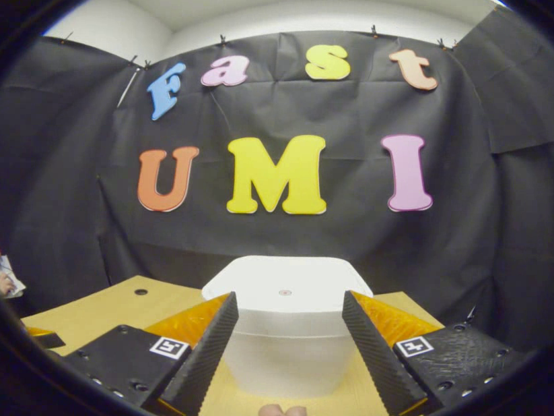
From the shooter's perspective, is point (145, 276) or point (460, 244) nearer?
point (460, 244)

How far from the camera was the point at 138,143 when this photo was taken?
0.854 m

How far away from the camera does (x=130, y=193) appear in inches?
32.73

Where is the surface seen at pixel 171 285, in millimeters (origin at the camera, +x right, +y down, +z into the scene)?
(-456, 377, 785)

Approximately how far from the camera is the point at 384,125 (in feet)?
2.188

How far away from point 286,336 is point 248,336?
0.044 m

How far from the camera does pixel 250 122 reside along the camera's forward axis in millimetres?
772

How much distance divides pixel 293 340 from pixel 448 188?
2.506 ft

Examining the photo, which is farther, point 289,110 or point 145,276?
point 145,276

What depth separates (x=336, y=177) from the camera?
2.320ft

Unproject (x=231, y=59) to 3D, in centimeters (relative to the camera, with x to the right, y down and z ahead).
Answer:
(-24.4, -83.2, 80.6)

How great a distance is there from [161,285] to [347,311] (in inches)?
34.95

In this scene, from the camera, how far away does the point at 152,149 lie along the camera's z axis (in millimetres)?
841

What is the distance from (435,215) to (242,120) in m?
0.840

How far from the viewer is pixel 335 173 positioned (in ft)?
2.322

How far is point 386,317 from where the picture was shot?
9.5 cm

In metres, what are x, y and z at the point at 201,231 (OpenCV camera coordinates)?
(-0.290, 0.103, 0.784)

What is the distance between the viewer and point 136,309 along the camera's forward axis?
0.540 meters

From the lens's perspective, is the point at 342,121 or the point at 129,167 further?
the point at 129,167

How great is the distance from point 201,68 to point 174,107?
0.285 meters

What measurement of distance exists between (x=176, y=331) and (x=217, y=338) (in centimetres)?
2.6
